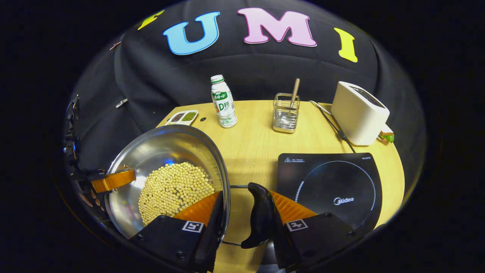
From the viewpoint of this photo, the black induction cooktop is 7 inches away.
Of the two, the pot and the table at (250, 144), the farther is the table.
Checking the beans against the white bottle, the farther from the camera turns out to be the white bottle.
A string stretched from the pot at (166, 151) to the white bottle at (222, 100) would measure 9 inches.
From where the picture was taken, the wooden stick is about 14 inches away.
